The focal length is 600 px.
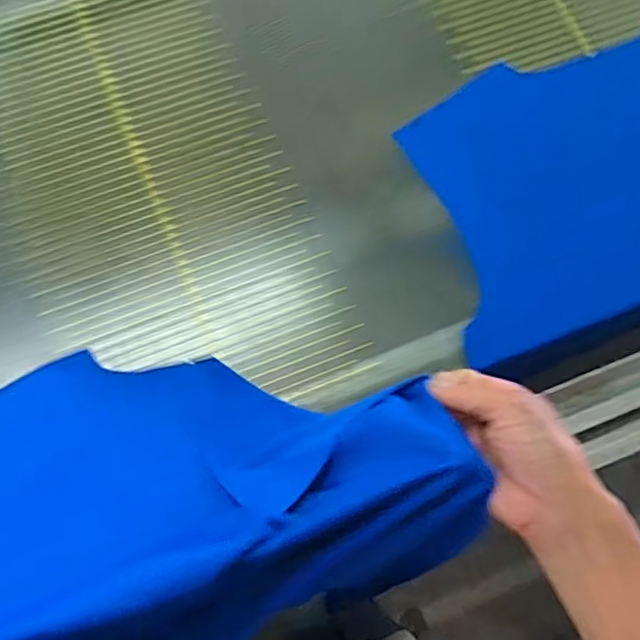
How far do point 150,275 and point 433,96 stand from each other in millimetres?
357

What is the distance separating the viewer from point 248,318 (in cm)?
56.9

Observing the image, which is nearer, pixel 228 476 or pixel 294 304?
pixel 228 476

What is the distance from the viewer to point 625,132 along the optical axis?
2.492ft

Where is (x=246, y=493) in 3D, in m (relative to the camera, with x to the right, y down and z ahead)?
(-0.057, 0.133, 0.445)

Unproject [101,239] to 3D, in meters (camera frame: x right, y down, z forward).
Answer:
(-0.215, -0.079, 0.577)

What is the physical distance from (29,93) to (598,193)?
2.137 ft

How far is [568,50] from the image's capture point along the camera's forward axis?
0.72 m

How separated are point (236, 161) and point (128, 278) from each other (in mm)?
164

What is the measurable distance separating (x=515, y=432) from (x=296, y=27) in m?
0.53

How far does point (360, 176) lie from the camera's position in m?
0.64

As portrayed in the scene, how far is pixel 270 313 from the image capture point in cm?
57.5

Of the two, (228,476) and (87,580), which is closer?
(87,580)

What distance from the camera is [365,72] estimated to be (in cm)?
68.8

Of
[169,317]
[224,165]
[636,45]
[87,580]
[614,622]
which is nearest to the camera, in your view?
[614,622]

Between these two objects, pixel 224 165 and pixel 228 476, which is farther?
pixel 224 165

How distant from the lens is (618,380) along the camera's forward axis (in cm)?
58.4

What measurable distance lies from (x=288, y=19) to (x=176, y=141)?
19.8 cm

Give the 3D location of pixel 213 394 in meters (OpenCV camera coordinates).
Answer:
(-0.096, 0.067, 0.525)

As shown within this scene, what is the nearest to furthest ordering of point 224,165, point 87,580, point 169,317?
point 87,580 < point 169,317 < point 224,165

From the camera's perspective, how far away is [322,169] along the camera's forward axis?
25.37 inches

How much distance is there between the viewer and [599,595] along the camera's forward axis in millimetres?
352
